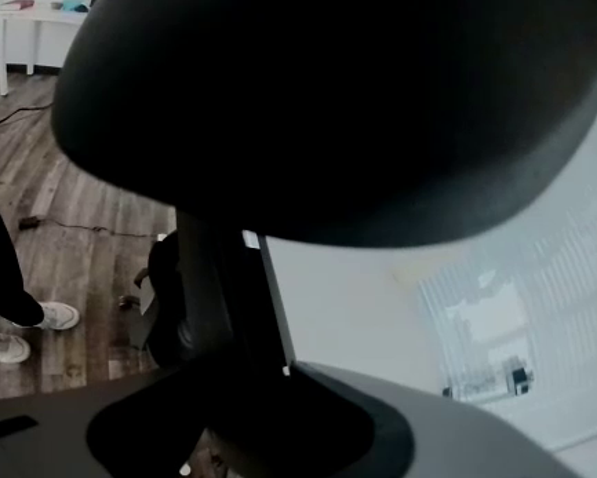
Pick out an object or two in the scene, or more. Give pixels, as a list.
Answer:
- post (217, 298)

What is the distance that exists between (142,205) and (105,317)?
0.72m

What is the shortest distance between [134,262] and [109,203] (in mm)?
428

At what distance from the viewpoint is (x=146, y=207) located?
43.15 inches

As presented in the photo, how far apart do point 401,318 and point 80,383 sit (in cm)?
119.7

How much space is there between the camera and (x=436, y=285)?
2.078ft

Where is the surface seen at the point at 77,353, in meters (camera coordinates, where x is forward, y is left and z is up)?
(0.488, 0.903, -0.461)

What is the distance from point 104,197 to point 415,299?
1.60 m

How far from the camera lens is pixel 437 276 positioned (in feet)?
2.06

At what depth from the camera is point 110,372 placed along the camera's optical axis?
55.0 centimetres

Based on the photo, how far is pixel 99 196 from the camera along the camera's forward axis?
0.90m

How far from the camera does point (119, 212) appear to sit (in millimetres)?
945

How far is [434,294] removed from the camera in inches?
24.88

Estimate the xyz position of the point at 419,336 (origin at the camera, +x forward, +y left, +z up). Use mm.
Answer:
(526, -353, -264)

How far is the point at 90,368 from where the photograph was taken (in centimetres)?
49.5

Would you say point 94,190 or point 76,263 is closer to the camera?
point 76,263
